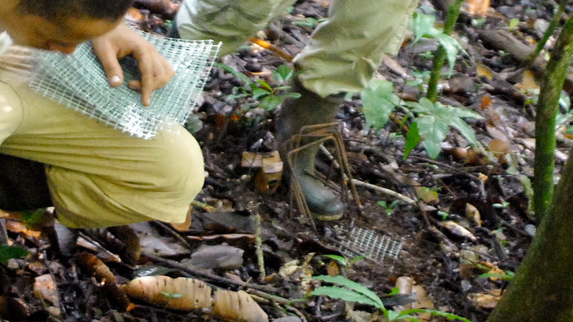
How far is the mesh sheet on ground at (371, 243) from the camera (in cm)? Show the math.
Endpoints: (341, 236), (398, 256)
Actual span: about 17.4 cm
Span in pixels = sqrt((398 - 341)^2 + (256 - 236)^2) = 60 px
Focal length: about 1160 px
Depth = focal length * actual span / span in pixels = 1160 * 17.4 / 60 = 336.4 cm
